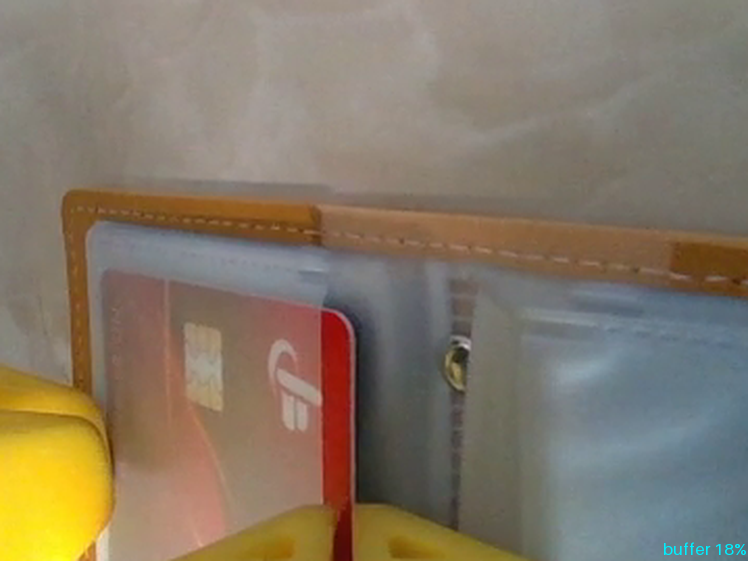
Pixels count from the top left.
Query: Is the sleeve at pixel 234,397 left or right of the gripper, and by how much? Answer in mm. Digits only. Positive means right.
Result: -15
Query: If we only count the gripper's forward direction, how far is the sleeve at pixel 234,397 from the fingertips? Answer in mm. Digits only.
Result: 23
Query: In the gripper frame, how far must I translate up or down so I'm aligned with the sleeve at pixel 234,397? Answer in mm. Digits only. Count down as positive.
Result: -4
